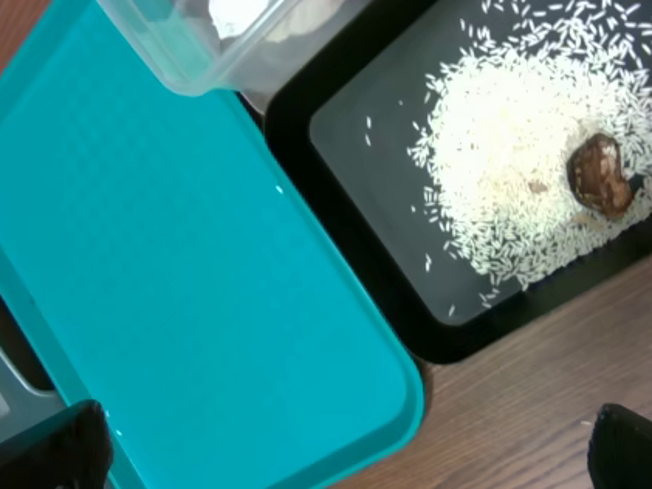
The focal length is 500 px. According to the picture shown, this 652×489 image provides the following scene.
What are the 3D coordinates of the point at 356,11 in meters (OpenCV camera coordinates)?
(0.017, -0.123, 0.264)

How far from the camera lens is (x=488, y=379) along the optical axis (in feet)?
1.016

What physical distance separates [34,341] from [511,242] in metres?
0.417

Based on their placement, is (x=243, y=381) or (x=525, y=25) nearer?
(x=525, y=25)

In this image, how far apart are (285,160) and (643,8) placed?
0.700ft

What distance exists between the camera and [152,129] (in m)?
0.384

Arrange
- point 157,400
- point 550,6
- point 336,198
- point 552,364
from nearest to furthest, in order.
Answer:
point 550,6
point 552,364
point 336,198
point 157,400

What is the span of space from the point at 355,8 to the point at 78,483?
0.816 ft

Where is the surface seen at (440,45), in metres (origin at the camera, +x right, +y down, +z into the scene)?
(0.067, -0.115, 0.288)

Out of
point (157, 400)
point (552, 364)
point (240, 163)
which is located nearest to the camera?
point (552, 364)

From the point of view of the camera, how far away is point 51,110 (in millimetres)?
424

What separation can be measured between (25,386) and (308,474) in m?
0.261

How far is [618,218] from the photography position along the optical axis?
0.263 meters

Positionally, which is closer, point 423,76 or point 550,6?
point 550,6

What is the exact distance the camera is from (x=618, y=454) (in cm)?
8.3

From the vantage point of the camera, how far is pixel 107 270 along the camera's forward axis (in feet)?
1.393

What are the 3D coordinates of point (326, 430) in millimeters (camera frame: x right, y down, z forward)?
(0, 134, 362)

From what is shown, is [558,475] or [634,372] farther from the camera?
[558,475]

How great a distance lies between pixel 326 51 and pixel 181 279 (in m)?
0.207

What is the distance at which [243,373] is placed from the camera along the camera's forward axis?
1.257 feet

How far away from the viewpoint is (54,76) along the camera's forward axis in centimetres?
41.7

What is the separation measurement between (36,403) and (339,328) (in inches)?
11.28

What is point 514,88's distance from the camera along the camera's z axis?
0.903 feet
